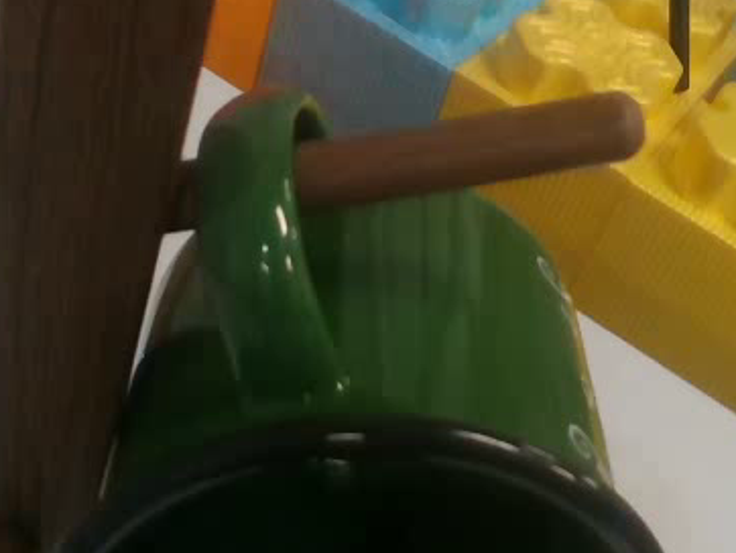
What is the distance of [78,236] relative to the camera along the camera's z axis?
0.148m

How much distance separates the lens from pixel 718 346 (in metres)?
0.868

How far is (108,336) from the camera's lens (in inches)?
6.36

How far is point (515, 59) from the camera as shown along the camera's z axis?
943 millimetres

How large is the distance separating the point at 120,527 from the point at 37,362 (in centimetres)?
2.9

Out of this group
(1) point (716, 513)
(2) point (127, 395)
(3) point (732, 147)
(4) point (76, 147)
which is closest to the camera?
(4) point (76, 147)

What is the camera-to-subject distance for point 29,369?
0.541ft

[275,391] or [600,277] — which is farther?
[600,277]

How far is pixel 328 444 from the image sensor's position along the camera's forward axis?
0.456 feet

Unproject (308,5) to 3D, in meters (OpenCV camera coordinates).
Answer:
(-0.045, -0.207, 0.953)

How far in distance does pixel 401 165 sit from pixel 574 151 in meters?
0.022

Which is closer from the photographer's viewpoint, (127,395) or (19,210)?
(19,210)

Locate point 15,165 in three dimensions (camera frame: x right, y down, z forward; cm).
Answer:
(-3.9, -1.2, 14.1)

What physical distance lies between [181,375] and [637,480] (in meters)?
0.375

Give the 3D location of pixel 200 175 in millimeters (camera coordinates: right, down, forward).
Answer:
(-20, -12, 147)

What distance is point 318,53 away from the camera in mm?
972

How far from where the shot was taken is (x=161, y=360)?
16.9 cm

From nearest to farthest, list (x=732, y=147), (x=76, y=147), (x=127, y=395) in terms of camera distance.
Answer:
(x=76, y=147) → (x=127, y=395) → (x=732, y=147)

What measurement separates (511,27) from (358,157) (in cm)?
84.7

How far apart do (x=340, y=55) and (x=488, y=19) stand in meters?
0.127

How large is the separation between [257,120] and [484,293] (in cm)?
3.9

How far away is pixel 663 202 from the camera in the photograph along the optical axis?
845mm

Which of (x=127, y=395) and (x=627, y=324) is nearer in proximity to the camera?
(x=127, y=395)
